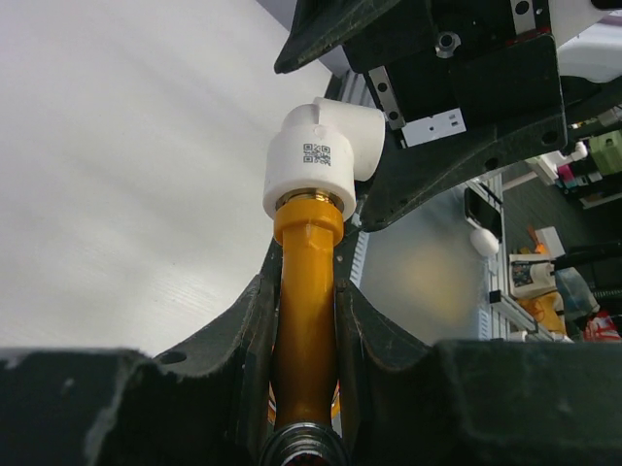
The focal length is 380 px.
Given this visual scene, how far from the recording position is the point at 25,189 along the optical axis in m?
0.349

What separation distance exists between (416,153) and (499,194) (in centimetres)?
98.0

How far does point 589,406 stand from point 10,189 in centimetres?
43.3

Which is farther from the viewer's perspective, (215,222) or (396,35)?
(215,222)

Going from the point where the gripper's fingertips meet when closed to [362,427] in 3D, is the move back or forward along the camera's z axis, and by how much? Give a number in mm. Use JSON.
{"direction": "back", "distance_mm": 78}

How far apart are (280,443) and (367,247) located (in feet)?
1.812

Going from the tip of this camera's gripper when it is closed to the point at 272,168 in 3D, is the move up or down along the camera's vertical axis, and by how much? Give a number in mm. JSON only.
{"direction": "up", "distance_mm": 44}

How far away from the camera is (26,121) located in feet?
1.209

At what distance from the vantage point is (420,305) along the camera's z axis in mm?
679

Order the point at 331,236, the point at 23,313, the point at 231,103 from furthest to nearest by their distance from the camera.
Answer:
the point at 231,103, the point at 23,313, the point at 331,236

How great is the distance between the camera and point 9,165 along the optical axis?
13.67 inches

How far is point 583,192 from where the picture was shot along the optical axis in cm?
444.9

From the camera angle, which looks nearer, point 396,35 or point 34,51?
point 396,35

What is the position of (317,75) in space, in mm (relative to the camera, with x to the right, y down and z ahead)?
(10, -298, 707)

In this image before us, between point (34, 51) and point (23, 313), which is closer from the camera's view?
point (23, 313)

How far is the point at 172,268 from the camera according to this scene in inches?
16.34

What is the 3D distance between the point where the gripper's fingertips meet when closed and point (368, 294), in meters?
0.468

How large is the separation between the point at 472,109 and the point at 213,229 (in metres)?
0.335

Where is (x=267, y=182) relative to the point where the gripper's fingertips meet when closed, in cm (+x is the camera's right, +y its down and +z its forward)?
(-1.4, -3.9, 0.0)

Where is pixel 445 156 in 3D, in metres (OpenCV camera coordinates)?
(0.074, -0.043, 0.210)

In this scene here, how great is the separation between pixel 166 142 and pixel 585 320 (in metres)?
3.971

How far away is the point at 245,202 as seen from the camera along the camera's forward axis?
508 mm

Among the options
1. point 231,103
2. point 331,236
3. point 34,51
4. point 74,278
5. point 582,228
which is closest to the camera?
point 331,236

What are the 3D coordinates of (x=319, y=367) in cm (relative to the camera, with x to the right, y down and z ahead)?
(0.2, 3.9, 11.3)

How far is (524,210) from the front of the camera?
143.53 inches

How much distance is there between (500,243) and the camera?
936mm

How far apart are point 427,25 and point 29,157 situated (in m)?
0.370
